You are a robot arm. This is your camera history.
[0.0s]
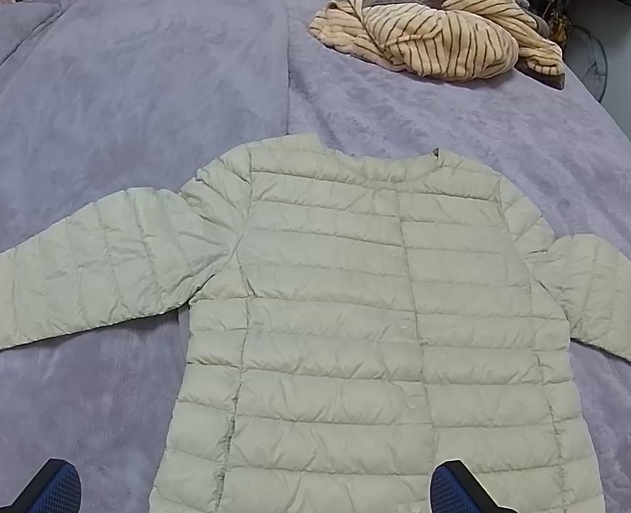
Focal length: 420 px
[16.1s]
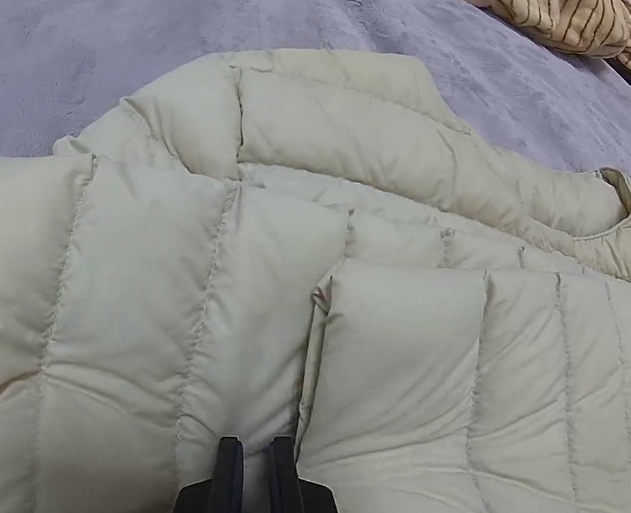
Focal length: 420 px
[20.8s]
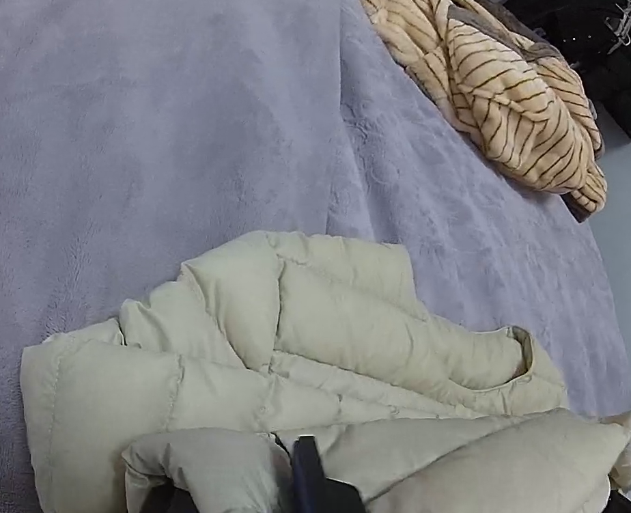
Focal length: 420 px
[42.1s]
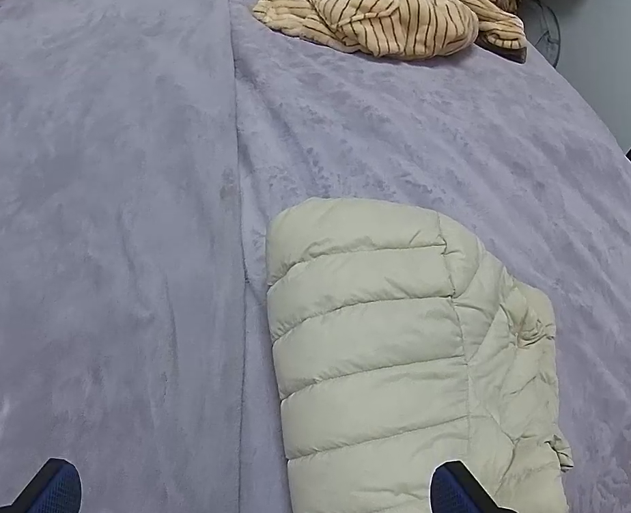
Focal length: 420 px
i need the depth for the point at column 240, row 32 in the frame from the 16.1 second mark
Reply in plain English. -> That's 7.8 inches.
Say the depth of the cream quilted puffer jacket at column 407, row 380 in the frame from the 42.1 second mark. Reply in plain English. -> About 9.4 inches.
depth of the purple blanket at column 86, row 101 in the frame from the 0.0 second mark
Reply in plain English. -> Approximately 24.0 inches.
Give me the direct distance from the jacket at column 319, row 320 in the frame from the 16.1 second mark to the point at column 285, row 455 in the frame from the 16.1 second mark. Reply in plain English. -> Looks like 1.4 inches.
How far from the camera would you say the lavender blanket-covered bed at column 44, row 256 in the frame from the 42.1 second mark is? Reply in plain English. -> 14.0 inches, roughly.
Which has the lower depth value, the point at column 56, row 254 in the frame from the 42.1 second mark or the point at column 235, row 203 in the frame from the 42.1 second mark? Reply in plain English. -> The nearer one is the point at column 56, row 254 in the frame from the 42.1 second mark.
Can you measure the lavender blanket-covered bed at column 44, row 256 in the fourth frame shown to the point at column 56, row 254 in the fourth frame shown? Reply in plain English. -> approx 0.5 inches
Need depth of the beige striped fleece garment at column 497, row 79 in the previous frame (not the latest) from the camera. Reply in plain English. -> That's 17.2 inches.
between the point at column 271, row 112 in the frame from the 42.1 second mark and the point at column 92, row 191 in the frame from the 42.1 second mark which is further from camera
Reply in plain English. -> The point at column 271, row 112 in the frame from the 42.1 second mark is the more distant one.
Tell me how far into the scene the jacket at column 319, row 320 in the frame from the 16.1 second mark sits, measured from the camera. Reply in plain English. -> Approximately 4.3 inches.
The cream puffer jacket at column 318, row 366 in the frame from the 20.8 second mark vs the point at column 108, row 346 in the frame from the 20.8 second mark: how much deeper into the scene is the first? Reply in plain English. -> Roughly 2.4 inches.
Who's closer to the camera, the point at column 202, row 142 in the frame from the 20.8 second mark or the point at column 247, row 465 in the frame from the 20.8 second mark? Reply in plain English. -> The point at column 247, row 465 in the frame from the 20.8 second mark is nearer the lens.
